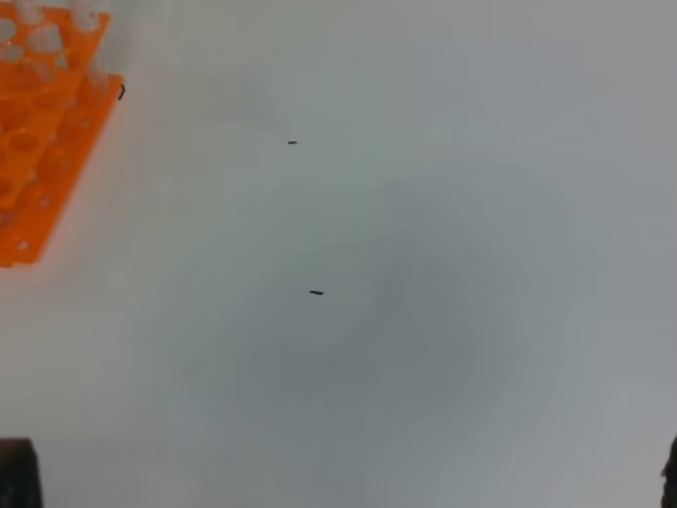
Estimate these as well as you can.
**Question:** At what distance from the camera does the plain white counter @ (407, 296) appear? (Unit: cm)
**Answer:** 43.6

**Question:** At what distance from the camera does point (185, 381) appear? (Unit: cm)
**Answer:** 39.9

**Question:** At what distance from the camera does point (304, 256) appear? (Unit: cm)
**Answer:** 45.4

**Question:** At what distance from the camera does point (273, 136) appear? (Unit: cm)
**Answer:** 51.9

